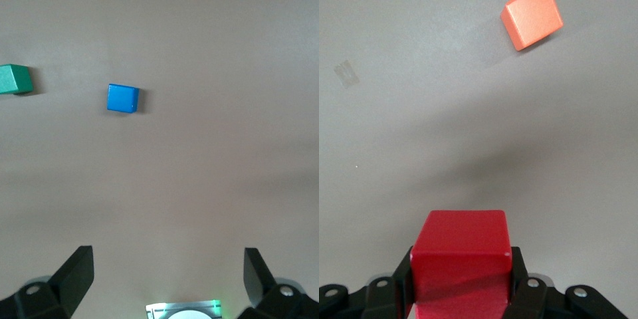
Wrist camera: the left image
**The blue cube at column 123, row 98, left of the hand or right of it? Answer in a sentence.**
From the hand's current position, the blue cube at column 123, row 98 is to the left.

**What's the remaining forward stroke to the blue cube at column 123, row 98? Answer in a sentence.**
The approach depth from the fingertips to the blue cube at column 123, row 98 is about 35 centimeters.

